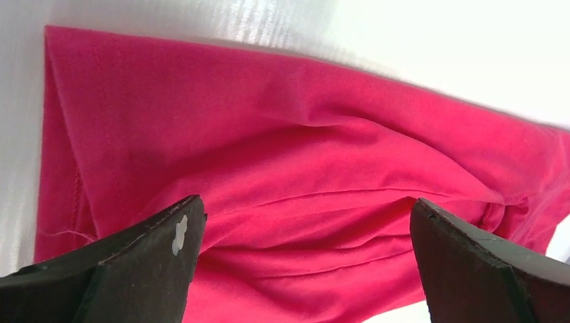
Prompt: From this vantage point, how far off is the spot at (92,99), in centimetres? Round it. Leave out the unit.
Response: 14

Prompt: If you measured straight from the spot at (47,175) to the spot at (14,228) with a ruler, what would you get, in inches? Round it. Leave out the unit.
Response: 1

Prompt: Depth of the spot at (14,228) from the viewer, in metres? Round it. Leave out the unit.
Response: 0.15

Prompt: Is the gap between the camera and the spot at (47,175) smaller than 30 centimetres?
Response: Yes

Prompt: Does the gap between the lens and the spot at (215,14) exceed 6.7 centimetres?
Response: Yes

